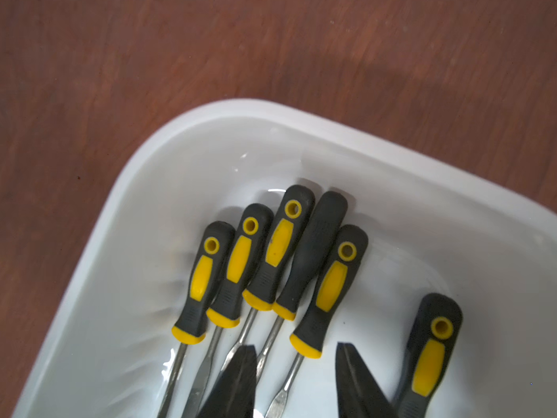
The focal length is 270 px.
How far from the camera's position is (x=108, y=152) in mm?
186

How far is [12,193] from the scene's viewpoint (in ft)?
0.672

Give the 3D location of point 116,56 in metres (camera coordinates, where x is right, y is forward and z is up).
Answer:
(-0.108, 0.193, 0.096)

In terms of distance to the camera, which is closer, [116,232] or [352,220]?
[116,232]

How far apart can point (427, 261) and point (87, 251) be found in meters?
0.136

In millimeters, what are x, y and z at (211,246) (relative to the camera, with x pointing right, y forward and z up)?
(-33, 138, -18)

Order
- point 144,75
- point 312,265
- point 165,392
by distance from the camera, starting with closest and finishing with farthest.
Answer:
1. point 312,265
2. point 165,392
3. point 144,75

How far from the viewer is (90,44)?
20.0 cm

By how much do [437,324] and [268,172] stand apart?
0.321ft

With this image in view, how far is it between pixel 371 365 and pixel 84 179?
203mm

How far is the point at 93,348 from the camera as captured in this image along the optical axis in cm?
11.3

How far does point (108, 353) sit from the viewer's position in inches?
4.74

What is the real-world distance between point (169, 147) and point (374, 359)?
122mm

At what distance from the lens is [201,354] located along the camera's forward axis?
150mm

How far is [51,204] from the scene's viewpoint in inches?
7.63

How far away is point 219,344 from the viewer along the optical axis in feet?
0.483

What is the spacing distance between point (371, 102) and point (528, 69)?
0.253ft

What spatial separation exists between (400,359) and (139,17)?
0.816 feet

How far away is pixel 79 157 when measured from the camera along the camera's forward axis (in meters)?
0.192

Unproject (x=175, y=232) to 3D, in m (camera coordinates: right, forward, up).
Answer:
(-0.046, 0.127, -0.010)

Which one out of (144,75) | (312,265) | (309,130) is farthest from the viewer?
(144,75)

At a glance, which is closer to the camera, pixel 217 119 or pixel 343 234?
pixel 217 119

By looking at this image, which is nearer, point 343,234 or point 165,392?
point 343,234
